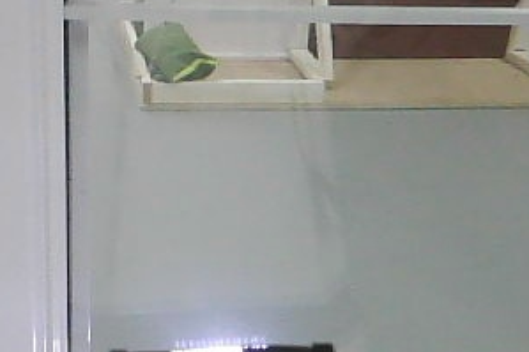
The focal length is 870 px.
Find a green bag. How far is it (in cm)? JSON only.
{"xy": [172, 55], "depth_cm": 57.5}
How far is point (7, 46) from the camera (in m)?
0.543
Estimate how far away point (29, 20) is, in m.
0.536
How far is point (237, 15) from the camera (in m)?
0.562
